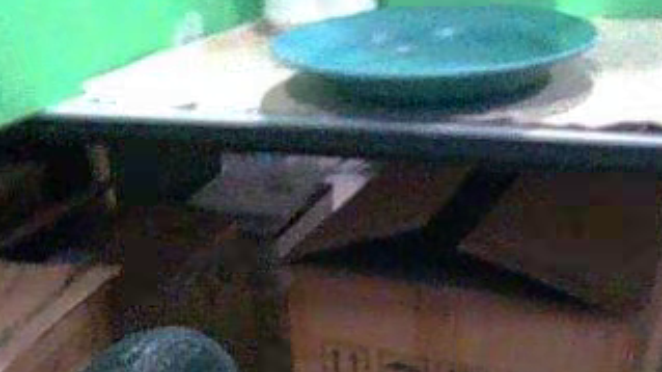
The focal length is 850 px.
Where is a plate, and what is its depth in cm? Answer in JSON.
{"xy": [434, 44], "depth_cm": 68.0}
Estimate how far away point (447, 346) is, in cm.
74.8
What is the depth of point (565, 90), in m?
0.587
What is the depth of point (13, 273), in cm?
74.7
